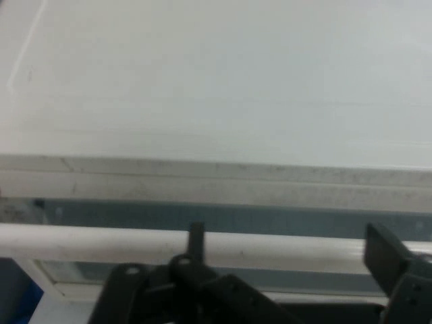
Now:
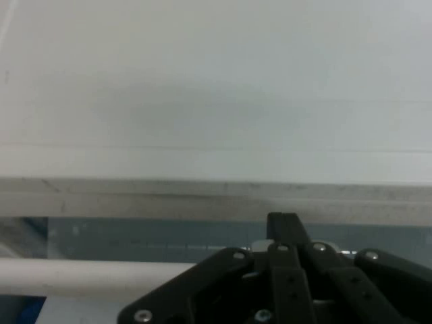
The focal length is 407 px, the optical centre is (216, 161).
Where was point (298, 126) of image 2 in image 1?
[279, 122]
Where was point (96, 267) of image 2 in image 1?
[105, 231]
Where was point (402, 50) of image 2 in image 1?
[366, 66]
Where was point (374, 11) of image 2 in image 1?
[344, 35]
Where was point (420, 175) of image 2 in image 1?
[379, 161]
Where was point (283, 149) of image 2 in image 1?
[267, 139]
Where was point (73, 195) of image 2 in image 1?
[85, 175]
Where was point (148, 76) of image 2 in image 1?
[153, 79]
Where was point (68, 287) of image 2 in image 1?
[80, 248]
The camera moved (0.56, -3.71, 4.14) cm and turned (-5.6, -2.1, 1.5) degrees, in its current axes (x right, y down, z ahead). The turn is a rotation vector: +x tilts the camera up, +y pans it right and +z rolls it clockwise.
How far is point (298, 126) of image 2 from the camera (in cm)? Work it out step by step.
Same point in image 1: (279, 122)
Lens distortion: small
Without the rotation = (279, 122) rotated by (5.6, 2.1, -1.5) degrees = (294, 79)
Parallax in y = 79 - 126 = -47 px
Pixels from centre = 79 - 161 = -82 px
Depth = (focal length * move down - pixels from centre * move ahead) / parallax = (407 * (-3.71) - (-82) * 4.14) / (-47) = (-1509.97 - (-339.48)) / (-47) = -1170.49 / (-47) = 24.9 cm
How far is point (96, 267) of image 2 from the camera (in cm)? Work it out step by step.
Same point in image 1: (105, 231)
Lens distortion: small
Without the rotation = (105, 231) rotated by (5.6, 2.1, -1.5) degrees = (123, 193)
Parallax in y = 193 - 267 = -74 px
Pixels from centre = 193 - 161 = 32 px
Depth = (focal length * move down - pixels from centre * move ahead) / parallax = (407 * (-3.71) - 32 * 4.14) / (-74) = (-1509.97 - 132.48) / (-74) = -1642.45 / (-74) = 22.2 cm
